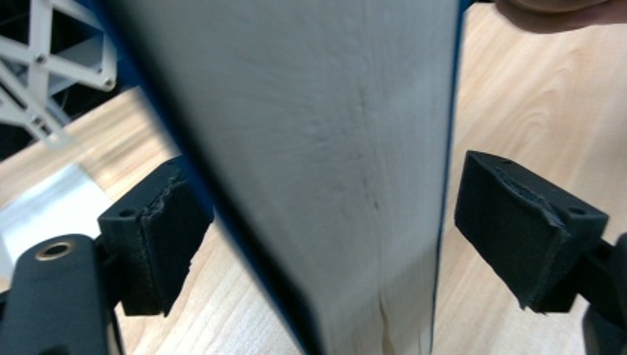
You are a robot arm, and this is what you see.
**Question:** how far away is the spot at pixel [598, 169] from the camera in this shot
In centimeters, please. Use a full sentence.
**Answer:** From the viewpoint of this photo, the spot at pixel [598, 169] is 22.1 cm away.

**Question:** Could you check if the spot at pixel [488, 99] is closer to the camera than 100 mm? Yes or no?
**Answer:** no

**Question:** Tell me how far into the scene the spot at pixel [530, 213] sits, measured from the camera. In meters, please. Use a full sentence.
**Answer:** The distance between the lens and the spot at pixel [530, 213] is 0.076 m.

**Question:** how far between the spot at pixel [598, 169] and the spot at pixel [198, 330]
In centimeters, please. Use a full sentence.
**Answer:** The spot at pixel [598, 169] and the spot at pixel [198, 330] sit about 28.7 cm from each other.

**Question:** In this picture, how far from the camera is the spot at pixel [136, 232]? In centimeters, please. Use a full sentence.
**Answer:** The spot at pixel [136, 232] appears at a camera distance of 6.9 cm.

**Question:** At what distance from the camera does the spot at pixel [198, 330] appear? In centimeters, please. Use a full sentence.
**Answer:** The range from the camera to the spot at pixel [198, 330] is 19.5 cm.

